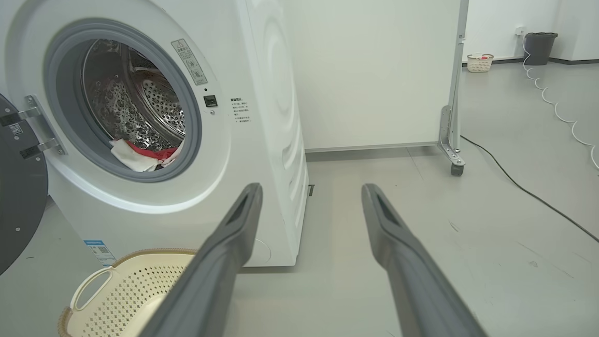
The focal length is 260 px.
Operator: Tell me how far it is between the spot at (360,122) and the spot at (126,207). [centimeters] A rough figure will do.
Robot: 84 cm
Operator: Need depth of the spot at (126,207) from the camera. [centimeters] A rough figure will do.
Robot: 58 cm
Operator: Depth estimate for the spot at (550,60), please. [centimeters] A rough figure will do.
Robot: 219 cm
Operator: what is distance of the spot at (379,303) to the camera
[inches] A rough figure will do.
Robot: 22 in
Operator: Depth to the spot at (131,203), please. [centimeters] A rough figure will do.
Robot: 59 cm
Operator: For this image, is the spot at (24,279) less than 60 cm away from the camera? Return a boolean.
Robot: false
